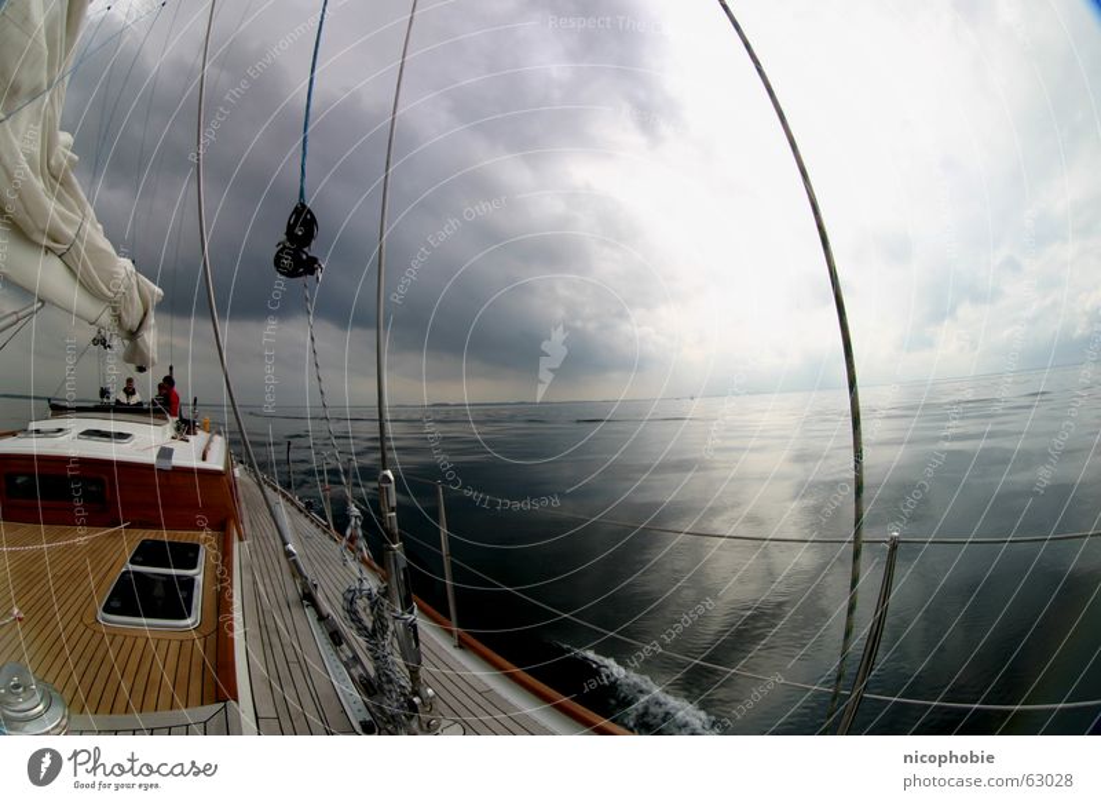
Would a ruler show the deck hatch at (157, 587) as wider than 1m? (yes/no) No.
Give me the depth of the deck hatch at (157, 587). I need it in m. 2.58
